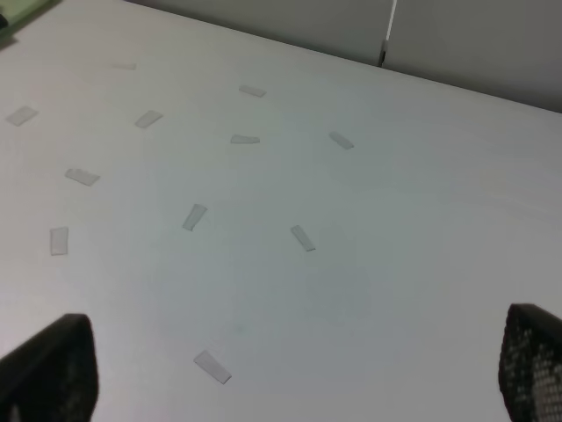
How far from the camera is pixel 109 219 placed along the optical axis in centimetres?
49.1

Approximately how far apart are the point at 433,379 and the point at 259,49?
0.475 meters

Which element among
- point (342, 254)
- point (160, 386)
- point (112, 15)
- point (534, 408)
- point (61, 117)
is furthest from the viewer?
point (112, 15)

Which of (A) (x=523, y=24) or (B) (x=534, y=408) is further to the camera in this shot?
(A) (x=523, y=24)

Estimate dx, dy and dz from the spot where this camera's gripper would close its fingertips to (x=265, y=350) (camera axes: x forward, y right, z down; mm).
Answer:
(293, -16, 77)

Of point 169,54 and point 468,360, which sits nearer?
point 468,360

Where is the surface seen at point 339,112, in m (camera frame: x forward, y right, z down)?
(0.625, 0.066, -0.116)

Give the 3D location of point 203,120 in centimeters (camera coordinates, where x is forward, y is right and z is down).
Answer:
(59.6, -8.9, -10.1)

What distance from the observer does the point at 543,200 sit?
547 mm

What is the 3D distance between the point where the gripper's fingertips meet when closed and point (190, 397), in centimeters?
29.2

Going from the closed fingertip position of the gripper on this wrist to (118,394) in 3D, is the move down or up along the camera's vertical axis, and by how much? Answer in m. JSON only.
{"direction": "down", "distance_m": 0.099}

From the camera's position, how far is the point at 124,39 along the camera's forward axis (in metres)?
0.700

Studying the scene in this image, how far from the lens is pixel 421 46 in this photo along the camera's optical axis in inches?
26.07

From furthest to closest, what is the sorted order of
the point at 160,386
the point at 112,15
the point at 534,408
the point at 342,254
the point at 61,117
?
the point at 112,15 > the point at 61,117 > the point at 342,254 > the point at 160,386 > the point at 534,408

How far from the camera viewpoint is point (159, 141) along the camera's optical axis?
1.865 ft

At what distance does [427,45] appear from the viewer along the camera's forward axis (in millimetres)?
659

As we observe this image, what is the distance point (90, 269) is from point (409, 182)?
0.319 m

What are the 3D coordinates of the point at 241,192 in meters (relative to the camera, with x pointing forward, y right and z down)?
(0.526, -0.040, -0.019)

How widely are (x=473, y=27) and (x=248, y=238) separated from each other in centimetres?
37.2

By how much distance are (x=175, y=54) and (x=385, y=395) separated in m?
0.490

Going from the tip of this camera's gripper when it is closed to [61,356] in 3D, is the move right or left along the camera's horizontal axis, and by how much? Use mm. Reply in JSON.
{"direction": "left", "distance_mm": 47}

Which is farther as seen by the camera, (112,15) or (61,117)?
(112,15)

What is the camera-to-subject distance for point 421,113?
632 mm

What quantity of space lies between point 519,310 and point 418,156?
477 millimetres

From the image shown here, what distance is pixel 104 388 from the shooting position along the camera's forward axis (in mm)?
385

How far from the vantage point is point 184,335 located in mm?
417
